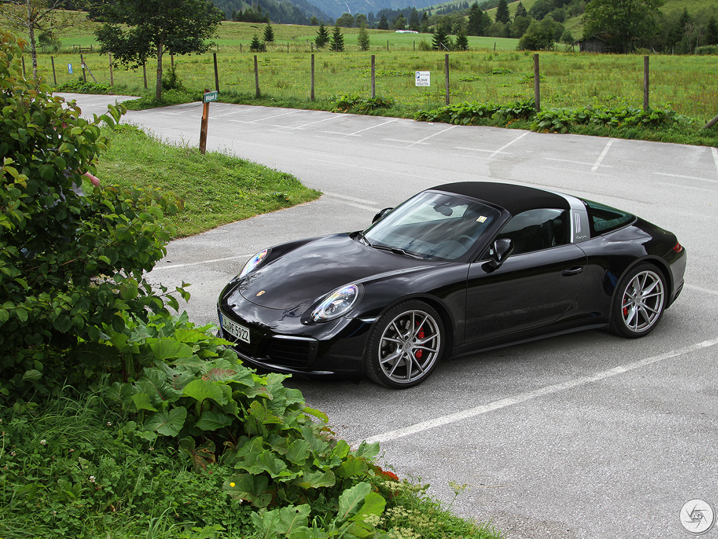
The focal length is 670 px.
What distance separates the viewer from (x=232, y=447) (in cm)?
332

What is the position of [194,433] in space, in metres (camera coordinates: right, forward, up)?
(-0.82, 3.34, -0.82)

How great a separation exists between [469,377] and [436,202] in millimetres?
1644

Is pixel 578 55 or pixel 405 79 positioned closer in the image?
pixel 405 79

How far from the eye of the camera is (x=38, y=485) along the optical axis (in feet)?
9.03

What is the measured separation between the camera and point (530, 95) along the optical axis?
26960mm

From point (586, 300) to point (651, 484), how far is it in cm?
215

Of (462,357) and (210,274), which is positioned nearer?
(462,357)

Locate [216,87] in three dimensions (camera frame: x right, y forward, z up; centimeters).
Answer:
(-666, 3145, 853)

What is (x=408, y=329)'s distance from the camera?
4.91 meters

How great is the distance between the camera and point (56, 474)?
9.40 feet

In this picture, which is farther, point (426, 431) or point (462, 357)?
point (462, 357)

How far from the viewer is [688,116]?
1860 cm

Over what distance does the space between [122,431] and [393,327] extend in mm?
2158

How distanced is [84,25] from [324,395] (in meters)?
24.9

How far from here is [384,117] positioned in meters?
22.5

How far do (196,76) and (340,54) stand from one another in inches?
1038

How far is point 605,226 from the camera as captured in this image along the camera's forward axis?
236 inches

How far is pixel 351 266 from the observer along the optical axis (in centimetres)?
523

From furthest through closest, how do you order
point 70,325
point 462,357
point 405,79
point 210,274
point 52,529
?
point 405,79 > point 210,274 > point 462,357 > point 70,325 > point 52,529

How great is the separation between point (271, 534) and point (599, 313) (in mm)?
3968

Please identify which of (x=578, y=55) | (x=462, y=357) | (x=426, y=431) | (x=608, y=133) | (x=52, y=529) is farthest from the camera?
(x=578, y=55)

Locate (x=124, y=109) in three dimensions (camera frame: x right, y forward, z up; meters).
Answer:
(-1.17, 3.36, 0.80)
